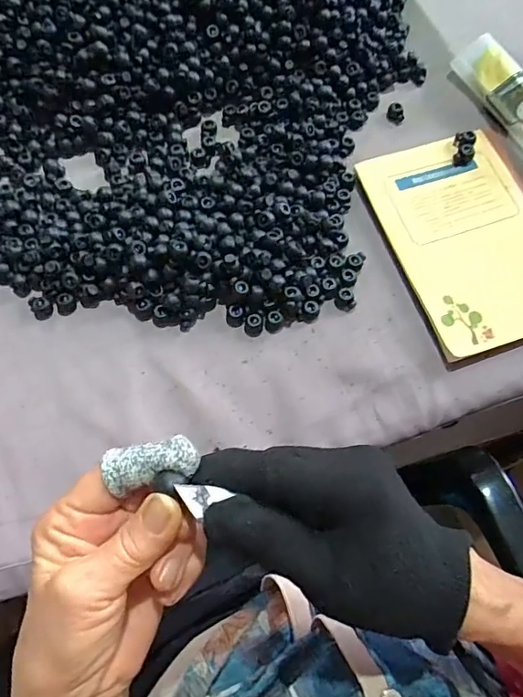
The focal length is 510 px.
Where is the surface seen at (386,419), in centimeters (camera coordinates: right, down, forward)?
(10.0, 5.7, 40.8)

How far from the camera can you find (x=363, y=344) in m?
0.429

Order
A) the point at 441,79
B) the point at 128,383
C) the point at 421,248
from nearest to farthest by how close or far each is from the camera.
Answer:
the point at 128,383 < the point at 421,248 < the point at 441,79

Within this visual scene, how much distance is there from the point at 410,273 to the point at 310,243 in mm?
91

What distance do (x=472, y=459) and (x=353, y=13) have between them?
45.4 cm

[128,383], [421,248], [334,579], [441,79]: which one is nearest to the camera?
[334,579]

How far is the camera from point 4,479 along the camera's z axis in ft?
1.250

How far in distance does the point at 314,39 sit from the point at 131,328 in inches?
13.44

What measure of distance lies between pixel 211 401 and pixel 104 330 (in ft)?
0.356

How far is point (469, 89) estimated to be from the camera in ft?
1.689

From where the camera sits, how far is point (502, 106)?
49.0 cm

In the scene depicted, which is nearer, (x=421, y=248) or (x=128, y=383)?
(x=128, y=383)

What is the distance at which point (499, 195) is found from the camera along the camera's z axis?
474 millimetres

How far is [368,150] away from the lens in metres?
0.505

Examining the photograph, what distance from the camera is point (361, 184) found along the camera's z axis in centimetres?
48.0

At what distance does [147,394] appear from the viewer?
15.96 inches

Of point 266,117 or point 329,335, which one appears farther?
point 266,117

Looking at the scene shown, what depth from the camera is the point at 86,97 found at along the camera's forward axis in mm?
476

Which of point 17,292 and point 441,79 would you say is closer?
point 17,292

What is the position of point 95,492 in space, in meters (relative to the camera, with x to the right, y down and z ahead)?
(-0.076, 0.066, 0.236)

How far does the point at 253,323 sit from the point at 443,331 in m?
0.158

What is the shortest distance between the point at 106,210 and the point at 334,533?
348mm

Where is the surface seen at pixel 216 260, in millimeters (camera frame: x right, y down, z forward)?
(-38, -74, 427)
